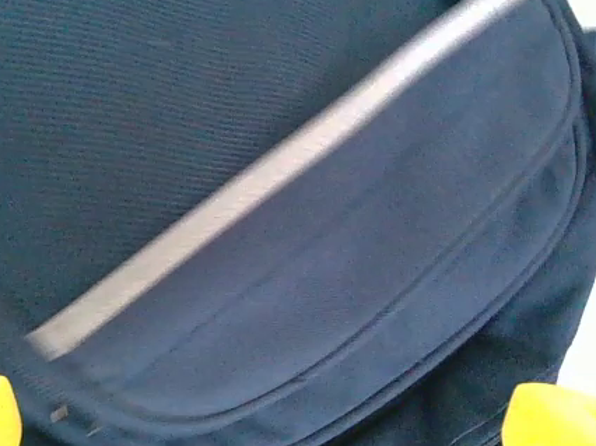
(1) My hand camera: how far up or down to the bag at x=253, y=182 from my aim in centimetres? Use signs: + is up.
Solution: 0.4
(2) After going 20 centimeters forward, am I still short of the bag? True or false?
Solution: false
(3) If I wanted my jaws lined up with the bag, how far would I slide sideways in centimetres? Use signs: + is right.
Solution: -0.3
